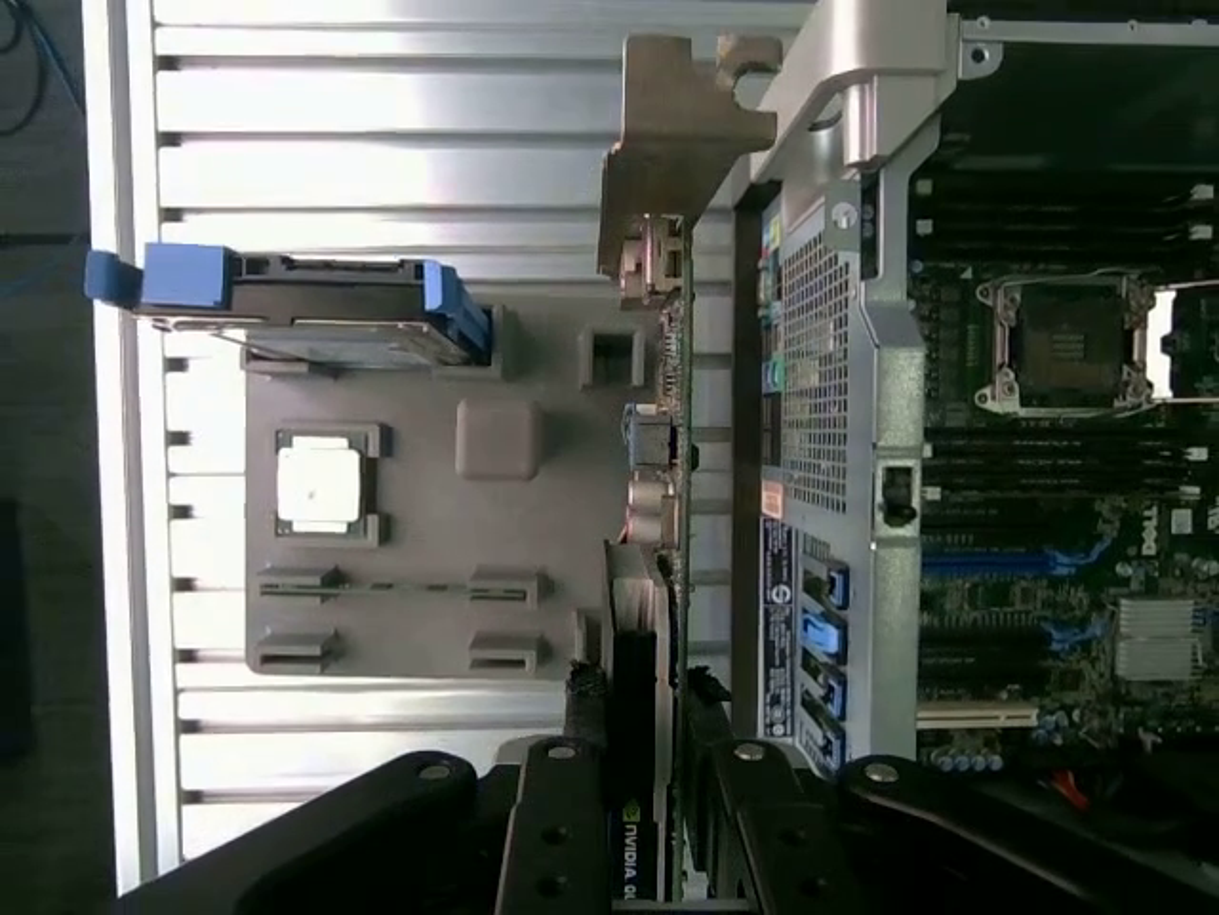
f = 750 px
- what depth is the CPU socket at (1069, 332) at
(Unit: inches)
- The CPU socket at (1069, 332) sits about 15.6in away.
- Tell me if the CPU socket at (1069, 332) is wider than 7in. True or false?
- false
